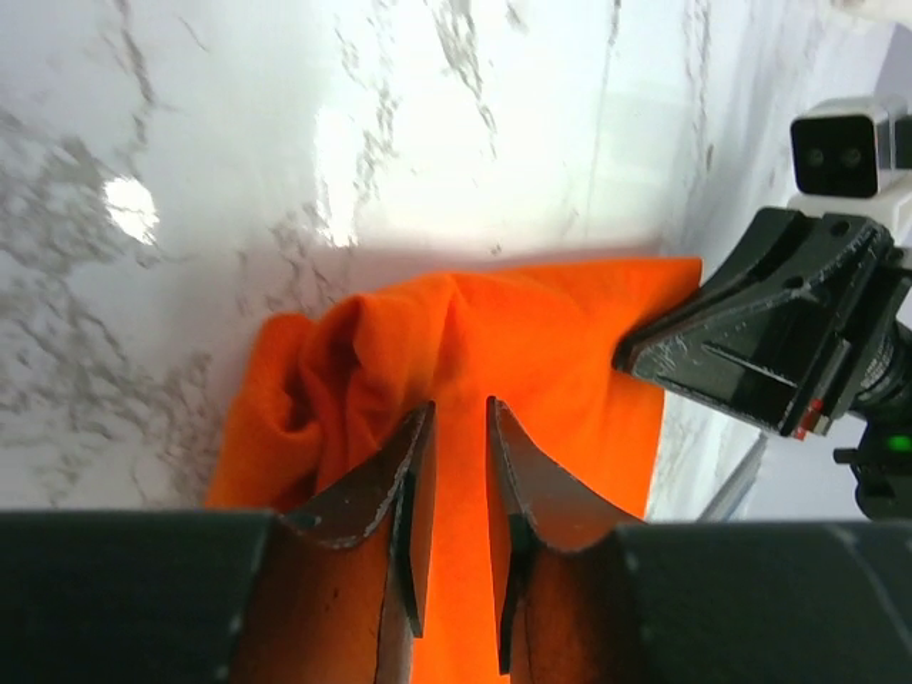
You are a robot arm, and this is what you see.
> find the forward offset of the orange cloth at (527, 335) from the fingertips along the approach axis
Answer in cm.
approx. 3.4 centimetres
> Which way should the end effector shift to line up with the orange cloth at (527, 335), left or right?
right
